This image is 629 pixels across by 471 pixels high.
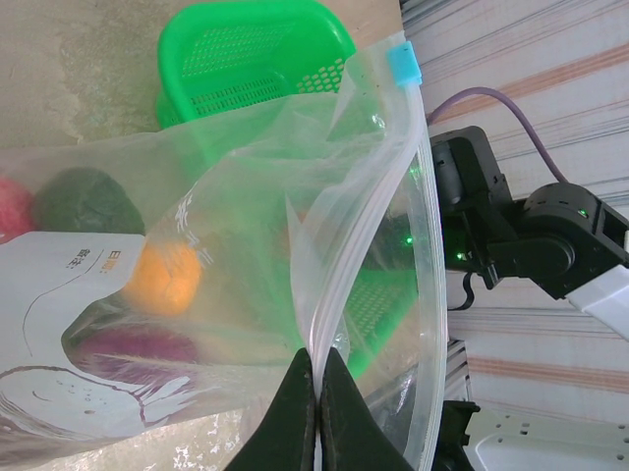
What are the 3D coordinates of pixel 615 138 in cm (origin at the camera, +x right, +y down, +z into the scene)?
(48.8, -15.1, 60.6)

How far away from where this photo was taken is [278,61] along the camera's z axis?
1.561 feet

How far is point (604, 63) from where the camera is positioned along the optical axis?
23.95 inches

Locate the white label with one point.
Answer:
(59, 285)

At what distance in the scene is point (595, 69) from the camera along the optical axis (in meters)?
0.617

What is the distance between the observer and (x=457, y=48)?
0.760m

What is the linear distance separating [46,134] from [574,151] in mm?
745

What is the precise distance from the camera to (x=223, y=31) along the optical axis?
348 millimetres

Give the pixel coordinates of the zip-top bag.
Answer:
(247, 177)

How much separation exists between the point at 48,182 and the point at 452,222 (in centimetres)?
32.7

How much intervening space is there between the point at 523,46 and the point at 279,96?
491mm

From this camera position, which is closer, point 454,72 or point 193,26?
point 193,26

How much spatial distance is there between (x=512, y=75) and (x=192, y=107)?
0.643 meters

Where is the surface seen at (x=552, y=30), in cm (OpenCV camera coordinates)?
(41.6, -34.7, 65.0)

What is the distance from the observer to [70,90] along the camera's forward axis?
0.321 meters

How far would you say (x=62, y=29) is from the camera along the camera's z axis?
32.2cm

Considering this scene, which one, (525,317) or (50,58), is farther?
(525,317)

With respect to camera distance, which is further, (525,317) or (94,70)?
(525,317)

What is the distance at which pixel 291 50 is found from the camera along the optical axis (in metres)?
0.465
